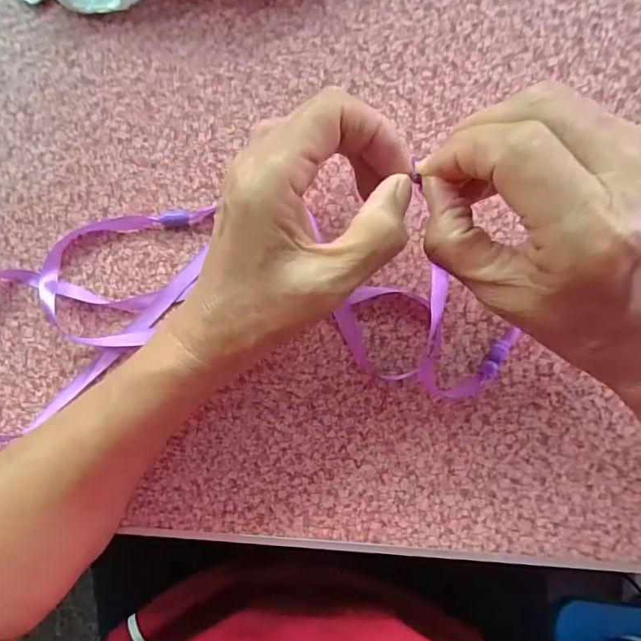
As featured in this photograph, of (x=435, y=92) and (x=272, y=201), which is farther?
(x=435, y=92)

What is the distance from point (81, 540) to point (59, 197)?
20.0 centimetres

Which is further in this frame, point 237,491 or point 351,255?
point 237,491

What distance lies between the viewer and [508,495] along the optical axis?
28.2 centimetres

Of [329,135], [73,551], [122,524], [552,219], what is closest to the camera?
[552,219]

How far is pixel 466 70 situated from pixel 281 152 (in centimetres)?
16.0

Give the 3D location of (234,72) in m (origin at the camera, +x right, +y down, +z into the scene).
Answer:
(-0.053, -0.146, 0.293)

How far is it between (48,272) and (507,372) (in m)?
0.273

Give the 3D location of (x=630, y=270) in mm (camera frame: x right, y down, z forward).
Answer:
(100, -16, 177)

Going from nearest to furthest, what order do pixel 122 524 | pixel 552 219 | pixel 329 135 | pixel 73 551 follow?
pixel 552 219, pixel 329 135, pixel 73 551, pixel 122 524

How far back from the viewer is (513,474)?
28.3 cm

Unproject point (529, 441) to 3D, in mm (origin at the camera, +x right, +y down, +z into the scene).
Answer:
(113, 68, 284)

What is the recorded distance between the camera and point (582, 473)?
283 mm

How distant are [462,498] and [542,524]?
0.044 m

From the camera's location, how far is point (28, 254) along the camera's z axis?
287mm

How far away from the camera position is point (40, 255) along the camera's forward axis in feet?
0.941

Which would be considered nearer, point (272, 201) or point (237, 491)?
point (272, 201)

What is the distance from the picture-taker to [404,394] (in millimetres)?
286

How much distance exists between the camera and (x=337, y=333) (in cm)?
28.8

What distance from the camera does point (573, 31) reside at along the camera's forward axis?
0.971ft

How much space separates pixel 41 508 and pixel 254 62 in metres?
0.271

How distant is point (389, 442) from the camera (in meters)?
0.284

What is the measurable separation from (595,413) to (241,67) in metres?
0.279
